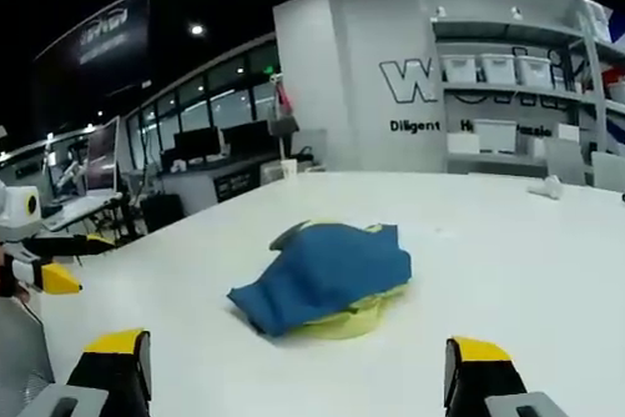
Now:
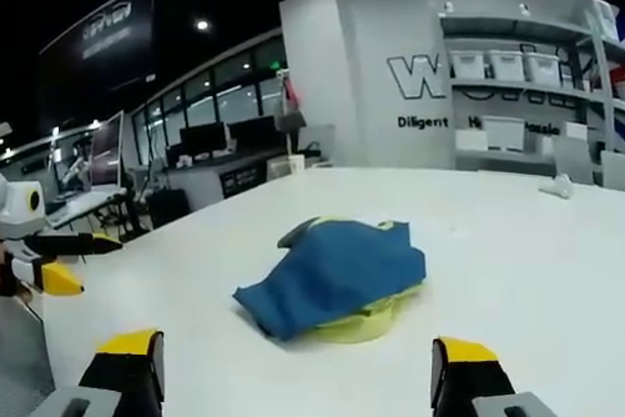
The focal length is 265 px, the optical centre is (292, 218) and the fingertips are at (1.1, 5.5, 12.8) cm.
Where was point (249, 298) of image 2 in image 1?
[242, 298]
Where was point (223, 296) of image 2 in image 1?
[218, 296]
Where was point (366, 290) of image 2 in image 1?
[353, 289]
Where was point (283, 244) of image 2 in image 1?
[275, 246]
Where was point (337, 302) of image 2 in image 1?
[325, 301]
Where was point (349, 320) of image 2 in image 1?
[337, 317]
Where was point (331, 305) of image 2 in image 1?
[319, 303]
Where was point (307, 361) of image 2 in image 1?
[297, 357]
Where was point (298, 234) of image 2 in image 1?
[289, 236]
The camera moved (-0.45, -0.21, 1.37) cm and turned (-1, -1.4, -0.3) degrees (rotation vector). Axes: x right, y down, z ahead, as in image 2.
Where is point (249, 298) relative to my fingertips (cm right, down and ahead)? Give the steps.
In image 1: (242, 298)
Lens distortion: small
Corrected for the turn = (242, 298) rotated by (1, 1.4, 0.3) degrees = (249, 292)
Parallax in y = 292 - 298 = -6 px, too small to triangulate
Depth by eye: about 30.3 cm
Right of the camera: about -5.1 cm
Down from the camera: about 9.5 cm
Offset = (right, down, depth) - fingertips = (-5.1, 9.5, 30.3) - (1.1, 5.5, 12.8) = (-6.2, 4.0, 17.5) cm
If I closed now, would that point be between the fingertips? no
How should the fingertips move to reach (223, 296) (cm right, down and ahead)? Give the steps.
In image 1: (218, 296)
Lens distortion: small
Corrected for the turn = (218, 296) rotated by (1, 1.4, 0.3) degrees = (225, 290)
Parallax in y = 290 - 296 = -6 px, too small to triangulate
Depth by eye: about 35.1 cm
Right of the camera: about -9.6 cm
Down from the camera: about 10.9 cm
Offset = (right, down, depth) - fingertips = (-9.6, 10.9, 35.1) - (1.1, 5.5, 12.8) = (-10.7, 5.4, 22.3) cm
If I closed now, would that point be between the fingertips? no
